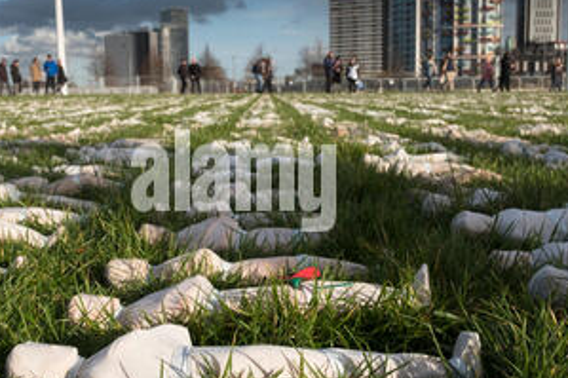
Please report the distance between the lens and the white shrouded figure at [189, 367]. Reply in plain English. Somewhere near 50.4 centimetres.
